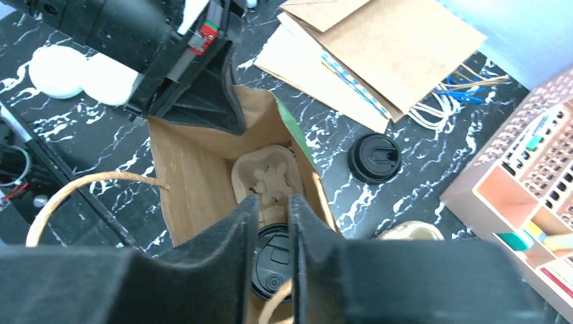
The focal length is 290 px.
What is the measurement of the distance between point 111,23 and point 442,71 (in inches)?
19.98

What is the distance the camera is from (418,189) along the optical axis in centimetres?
50.5

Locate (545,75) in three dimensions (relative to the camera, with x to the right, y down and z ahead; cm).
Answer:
(48.4, -16.8, 54.2)

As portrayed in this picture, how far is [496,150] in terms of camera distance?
0.49 m

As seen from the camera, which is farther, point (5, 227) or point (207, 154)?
point (5, 227)

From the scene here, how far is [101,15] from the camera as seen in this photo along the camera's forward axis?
156 millimetres

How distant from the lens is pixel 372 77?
1.620ft

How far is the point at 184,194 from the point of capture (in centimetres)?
25.3

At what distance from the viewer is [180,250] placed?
77 millimetres

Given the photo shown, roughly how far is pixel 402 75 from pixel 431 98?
9.1 centimetres

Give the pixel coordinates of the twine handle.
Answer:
[73, 185]

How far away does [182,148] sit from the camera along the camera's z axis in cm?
27.8

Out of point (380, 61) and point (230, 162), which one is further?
point (380, 61)

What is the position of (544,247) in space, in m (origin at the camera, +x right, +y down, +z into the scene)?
(0.382, 0.122, 0.429)

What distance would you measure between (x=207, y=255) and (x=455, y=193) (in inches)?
19.10

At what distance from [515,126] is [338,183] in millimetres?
317

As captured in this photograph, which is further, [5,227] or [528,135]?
[528,135]

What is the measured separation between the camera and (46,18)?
0.509 ft

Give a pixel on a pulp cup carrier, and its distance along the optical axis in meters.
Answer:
(265, 173), 0.442 meters
